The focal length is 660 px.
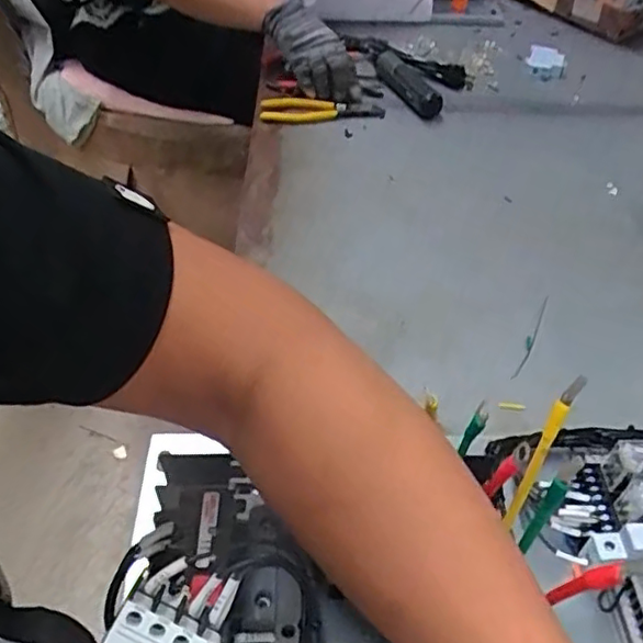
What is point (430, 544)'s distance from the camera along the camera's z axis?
25.8 cm

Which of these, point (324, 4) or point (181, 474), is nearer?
point (181, 474)

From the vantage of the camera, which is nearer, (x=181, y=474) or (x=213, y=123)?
(x=181, y=474)

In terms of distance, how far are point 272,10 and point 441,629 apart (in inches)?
32.90

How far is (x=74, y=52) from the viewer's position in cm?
123.1

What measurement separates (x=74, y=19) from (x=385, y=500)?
47.05 inches

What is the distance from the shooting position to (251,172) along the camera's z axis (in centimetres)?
78.4

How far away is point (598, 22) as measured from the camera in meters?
1.024

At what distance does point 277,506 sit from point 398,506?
6.1 cm

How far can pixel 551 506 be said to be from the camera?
0.320 metres

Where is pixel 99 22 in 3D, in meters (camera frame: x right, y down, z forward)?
(-0.386, -0.519, 1.147)

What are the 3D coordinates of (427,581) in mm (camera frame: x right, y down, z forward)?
(41, 101, 257)

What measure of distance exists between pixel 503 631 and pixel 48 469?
112.6 centimetres

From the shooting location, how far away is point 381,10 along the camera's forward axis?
3.504ft

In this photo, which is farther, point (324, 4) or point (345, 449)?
point (324, 4)

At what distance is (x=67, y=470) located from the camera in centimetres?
121.4

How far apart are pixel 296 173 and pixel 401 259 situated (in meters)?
0.169

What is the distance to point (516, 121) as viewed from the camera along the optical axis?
0.875m

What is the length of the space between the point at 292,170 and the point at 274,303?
541 mm

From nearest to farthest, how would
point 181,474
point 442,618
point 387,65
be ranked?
point 442,618
point 181,474
point 387,65

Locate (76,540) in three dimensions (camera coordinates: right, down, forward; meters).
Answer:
(-0.413, 0.368, 1.112)

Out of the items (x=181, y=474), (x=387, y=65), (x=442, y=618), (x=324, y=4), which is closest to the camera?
(x=442, y=618)

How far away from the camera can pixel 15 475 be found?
1199 mm
